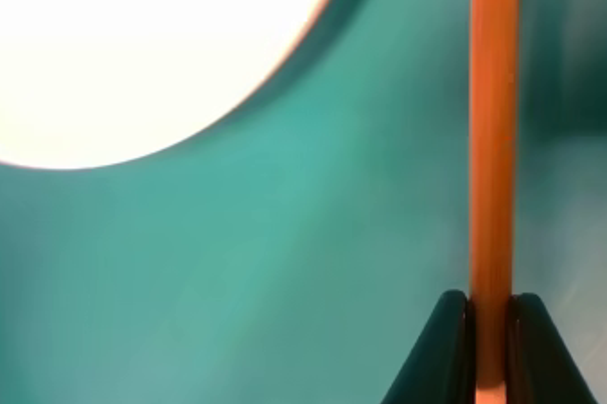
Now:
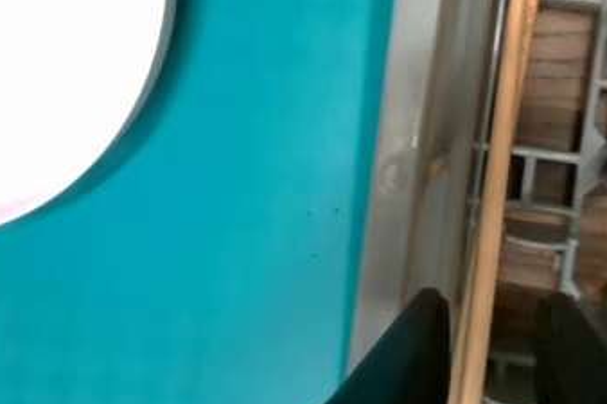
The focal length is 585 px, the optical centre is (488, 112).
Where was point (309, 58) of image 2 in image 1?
out of view
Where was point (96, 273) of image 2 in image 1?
[392, 148]
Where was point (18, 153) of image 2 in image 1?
[230, 2]
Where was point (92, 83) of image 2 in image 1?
out of view
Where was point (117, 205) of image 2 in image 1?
[392, 33]
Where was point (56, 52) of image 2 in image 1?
out of view
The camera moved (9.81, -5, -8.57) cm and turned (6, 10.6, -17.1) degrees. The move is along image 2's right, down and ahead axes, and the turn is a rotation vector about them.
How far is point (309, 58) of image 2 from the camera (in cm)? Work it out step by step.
Same point in image 1: out of view, so can't triangulate
Estimated depth ~ 21.4 cm
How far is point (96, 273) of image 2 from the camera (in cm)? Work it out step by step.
Same point in image 1: (392, 148)
Lens distortion: small
With the camera's turn undone = (392, 148) rotated by (-6, -10.6, 17.1) degrees = (260, 164)
Disparity in x = 260 - 96 = 164 px
Pixels from centre = 260 - 488 = -228 px
Depth = (focal length * move right - pixels from centre * move ahead) / disparity = (585 * 9.81 - (-228) * (-8.57)) / 164 = (5738.85 - 1953.96) / 164 = 3784.89 / 164 = 23.1 cm
